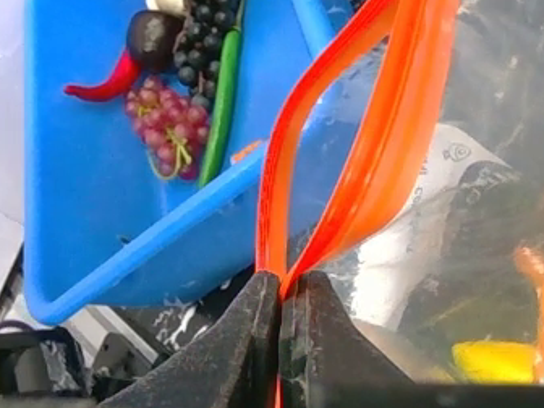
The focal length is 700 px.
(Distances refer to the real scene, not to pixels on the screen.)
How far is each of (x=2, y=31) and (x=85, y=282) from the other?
0.36 meters

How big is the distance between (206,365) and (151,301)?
467 millimetres

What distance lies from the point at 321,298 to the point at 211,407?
0.05 metres

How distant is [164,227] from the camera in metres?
0.44

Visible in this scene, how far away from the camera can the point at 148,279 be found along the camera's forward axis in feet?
1.65

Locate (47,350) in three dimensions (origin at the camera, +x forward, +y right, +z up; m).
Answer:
(0.505, -0.157, -0.103)

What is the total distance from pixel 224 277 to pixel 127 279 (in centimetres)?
9.4

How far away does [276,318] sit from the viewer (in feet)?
0.42

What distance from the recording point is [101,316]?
26.37 inches

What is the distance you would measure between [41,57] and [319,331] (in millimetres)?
623

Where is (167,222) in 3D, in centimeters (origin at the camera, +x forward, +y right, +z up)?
(43.8, -6.3, -1.2)

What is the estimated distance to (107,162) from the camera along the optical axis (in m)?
0.65

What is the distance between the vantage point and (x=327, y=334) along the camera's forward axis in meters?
0.10

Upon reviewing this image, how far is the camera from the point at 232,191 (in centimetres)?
41.3

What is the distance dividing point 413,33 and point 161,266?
14.61 inches

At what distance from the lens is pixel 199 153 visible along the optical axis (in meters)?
0.64

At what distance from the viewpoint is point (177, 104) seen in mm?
651

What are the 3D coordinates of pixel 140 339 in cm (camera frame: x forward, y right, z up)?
(63.5, -11.6, -12.0)

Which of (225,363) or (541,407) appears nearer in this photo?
(541,407)
